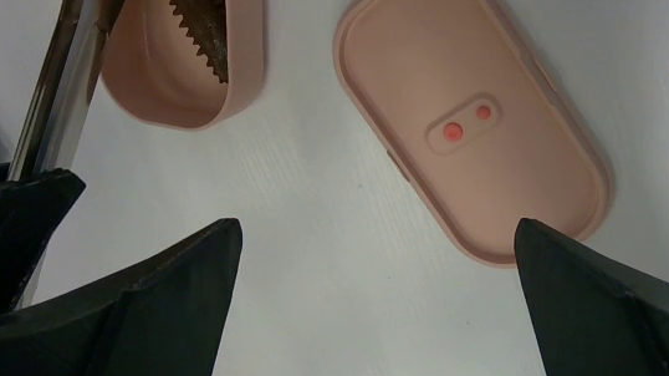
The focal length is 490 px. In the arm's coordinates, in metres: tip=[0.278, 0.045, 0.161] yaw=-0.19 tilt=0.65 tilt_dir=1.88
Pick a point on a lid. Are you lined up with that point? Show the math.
Lid: pixel (470, 110)
Where the gripper would land if lowered straight down: (466, 123)
Gap right in the picture ≈ 0.003 m
Gap up in the picture ≈ 0.008 m
Picture right, in the arm's axes = (cos(yaw), sin(yaw)) = (cos(-0.19), sin(-0.19)) = (0.982, -0.189)
Picture up, in the arm's axes = (-sin(yaw), cos(yaw)) = (0.189, 0.982)
Move = gap right · picture right + gap up · picture up = 0.003 · (0.982, -0.189) + 0.008 · (0.189, 0.982) = (0.004, 0.007) m
Goal = tip + move = (0.278, 0.045) + (0.004, 0.007) = (0.282, 0.052) m
Length of the move = √(0.004² + 0.007²) = 0.008 m
Lined up (within 0.02 m)? 0.008 < 0.02, so yes
